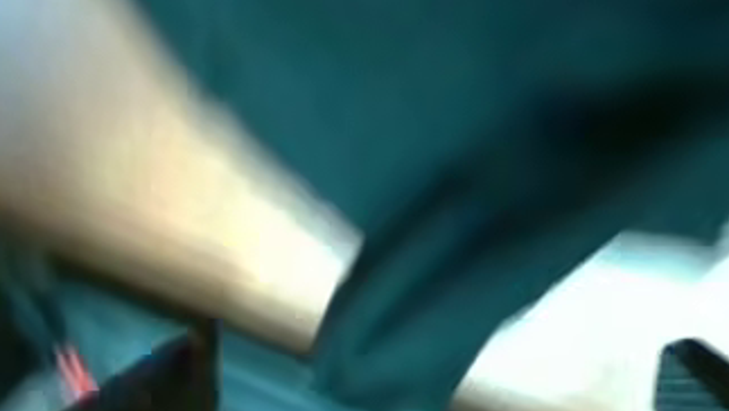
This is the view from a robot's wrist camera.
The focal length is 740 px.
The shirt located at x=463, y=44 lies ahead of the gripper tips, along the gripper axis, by 131 millimetres.
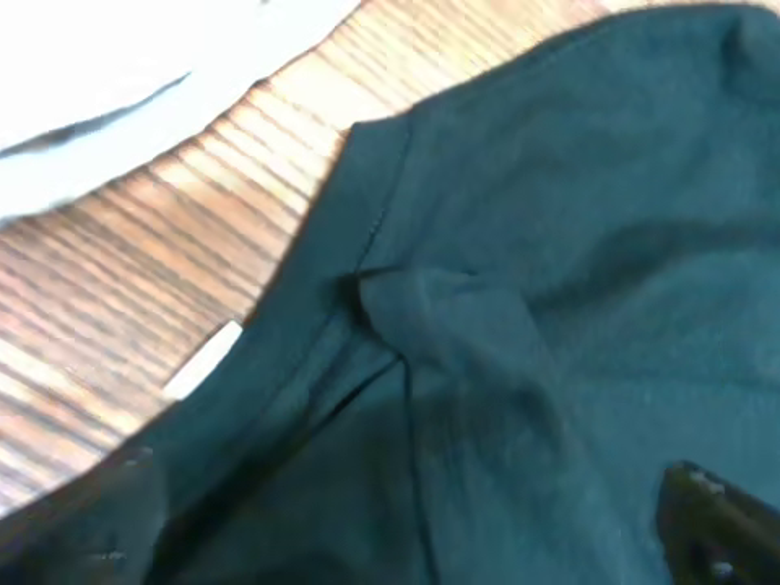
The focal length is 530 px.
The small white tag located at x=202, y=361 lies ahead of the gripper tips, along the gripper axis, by 58 millimetres.
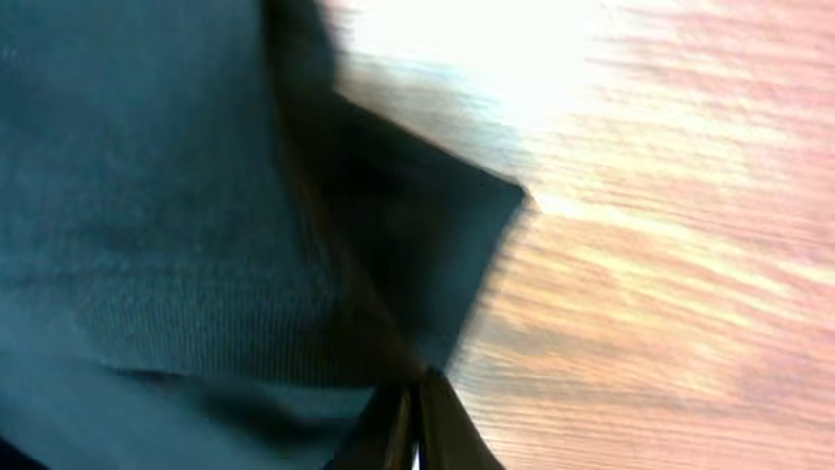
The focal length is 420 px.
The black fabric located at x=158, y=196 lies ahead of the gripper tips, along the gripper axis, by 67 millimetres.
